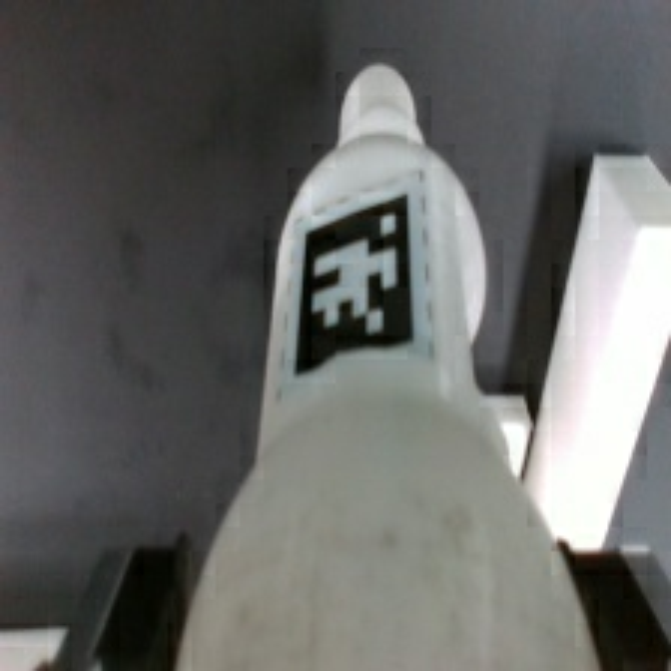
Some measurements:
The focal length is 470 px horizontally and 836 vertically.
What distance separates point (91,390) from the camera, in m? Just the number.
0.193

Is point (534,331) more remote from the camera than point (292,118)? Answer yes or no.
yes

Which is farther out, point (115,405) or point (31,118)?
point (115,405)

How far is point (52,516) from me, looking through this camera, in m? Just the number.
0.216

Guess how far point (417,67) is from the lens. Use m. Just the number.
0.156

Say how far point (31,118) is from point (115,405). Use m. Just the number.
0.071

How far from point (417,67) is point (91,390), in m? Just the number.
0.146

